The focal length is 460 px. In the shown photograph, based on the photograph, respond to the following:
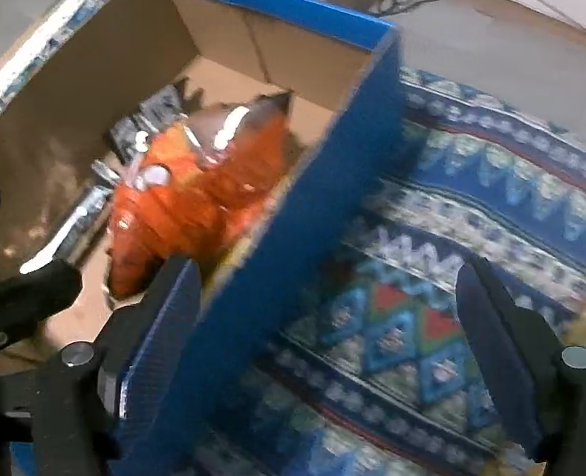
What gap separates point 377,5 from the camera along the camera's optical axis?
0.857 m

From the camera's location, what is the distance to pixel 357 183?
280mm

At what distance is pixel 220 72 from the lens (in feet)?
1.266

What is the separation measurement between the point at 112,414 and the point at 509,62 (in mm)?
880

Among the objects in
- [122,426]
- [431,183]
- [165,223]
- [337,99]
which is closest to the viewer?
[122,426]

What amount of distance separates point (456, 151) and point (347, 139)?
0.343 feet

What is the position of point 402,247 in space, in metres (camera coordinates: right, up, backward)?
(0.068, -0.007, -0.281)

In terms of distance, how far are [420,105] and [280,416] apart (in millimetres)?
236

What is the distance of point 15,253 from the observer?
0.340 metres

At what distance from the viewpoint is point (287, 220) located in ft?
0.696

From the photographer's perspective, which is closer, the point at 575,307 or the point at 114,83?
the point at 575,307

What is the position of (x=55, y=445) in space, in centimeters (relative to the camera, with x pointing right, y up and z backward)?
(-3.6, -3.3, -5.9)

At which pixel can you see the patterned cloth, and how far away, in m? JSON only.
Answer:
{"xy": [407, 338], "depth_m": 0.255}

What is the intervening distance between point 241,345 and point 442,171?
6.65 inches

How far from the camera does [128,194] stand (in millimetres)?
254

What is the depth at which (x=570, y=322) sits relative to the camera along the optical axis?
247 millimetres

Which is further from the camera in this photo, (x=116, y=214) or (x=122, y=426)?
(x=116, y=214)

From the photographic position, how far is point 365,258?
0.289m
